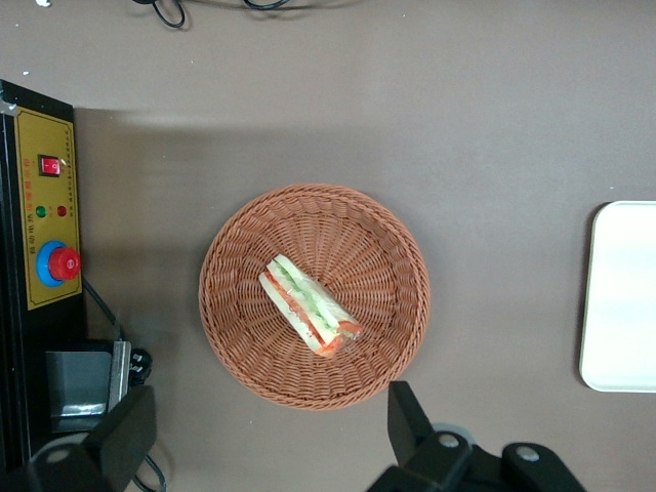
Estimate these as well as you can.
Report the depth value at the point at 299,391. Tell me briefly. The camera is 53.4 cm from the point at 299,391.
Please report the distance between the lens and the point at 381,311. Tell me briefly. The point at 381,311 sits about 54.5 cm away.
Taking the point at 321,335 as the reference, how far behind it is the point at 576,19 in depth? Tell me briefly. I'd say 7.5 cm.
